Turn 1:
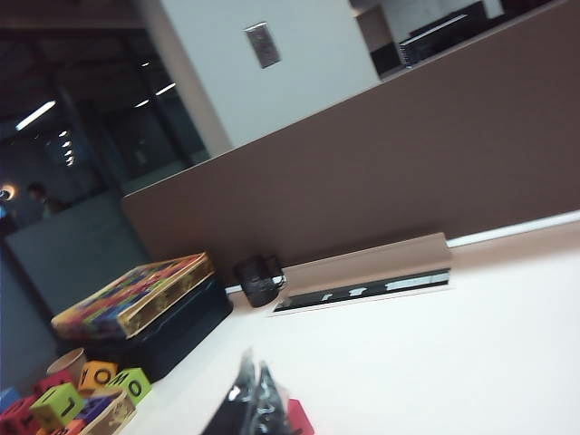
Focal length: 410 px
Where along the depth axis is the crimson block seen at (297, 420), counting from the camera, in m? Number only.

0.50

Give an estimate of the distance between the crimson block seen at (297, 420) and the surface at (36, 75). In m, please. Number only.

3.85

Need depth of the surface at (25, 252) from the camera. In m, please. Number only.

3.16

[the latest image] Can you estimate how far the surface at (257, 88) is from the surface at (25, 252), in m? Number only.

2.26

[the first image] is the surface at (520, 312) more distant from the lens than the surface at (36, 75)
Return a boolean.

false

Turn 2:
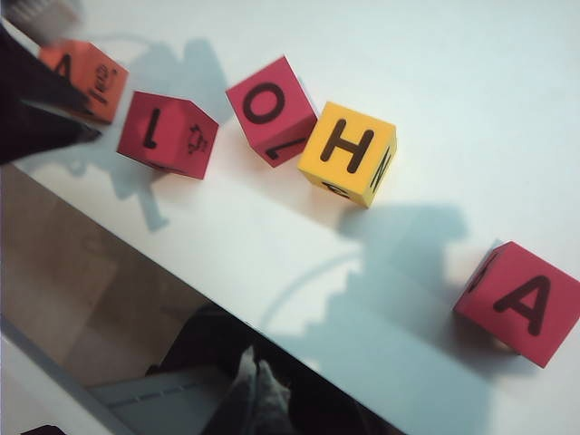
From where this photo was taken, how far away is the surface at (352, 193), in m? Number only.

0.28

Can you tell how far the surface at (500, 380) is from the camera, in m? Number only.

0.27

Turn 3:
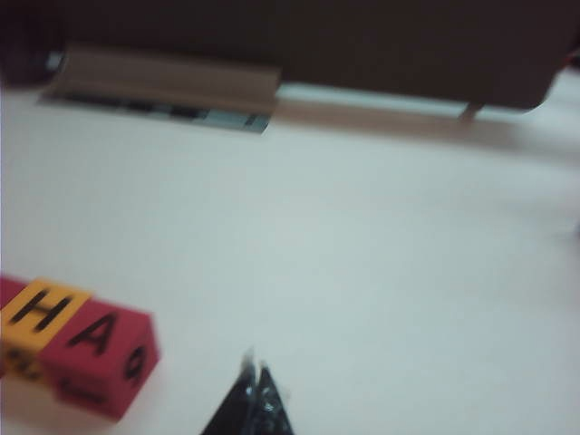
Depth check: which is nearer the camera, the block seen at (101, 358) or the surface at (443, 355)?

block seen at (101, 358)

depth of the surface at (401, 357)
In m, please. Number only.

0.33

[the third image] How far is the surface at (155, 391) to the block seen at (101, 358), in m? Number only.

0.06

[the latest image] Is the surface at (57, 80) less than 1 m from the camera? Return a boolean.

true

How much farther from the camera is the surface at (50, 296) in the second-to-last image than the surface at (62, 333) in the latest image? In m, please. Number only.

0.99

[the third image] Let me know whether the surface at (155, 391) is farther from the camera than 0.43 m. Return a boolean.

false

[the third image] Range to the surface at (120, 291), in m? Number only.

0.36

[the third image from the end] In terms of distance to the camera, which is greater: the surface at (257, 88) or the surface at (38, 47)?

surface at (38, 47)

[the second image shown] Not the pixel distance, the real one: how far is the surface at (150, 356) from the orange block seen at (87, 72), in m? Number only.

0.98

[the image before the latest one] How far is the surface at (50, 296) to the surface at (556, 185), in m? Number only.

1.37

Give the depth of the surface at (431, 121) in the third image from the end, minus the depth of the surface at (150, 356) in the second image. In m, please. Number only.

-0.43

